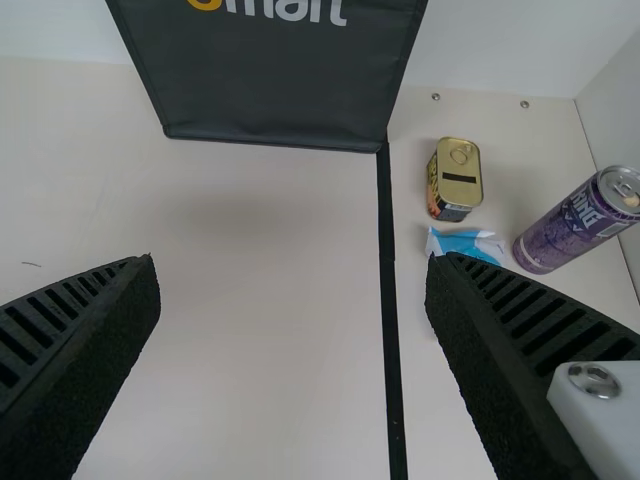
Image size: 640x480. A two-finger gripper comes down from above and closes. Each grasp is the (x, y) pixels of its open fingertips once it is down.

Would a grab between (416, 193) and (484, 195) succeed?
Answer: Yes

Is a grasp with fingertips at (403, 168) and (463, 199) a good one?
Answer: No

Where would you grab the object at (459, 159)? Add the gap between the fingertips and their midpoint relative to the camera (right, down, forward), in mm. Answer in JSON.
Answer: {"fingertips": [[418, 183], [478, 217]], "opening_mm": 85, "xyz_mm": [161, -49, 494]}

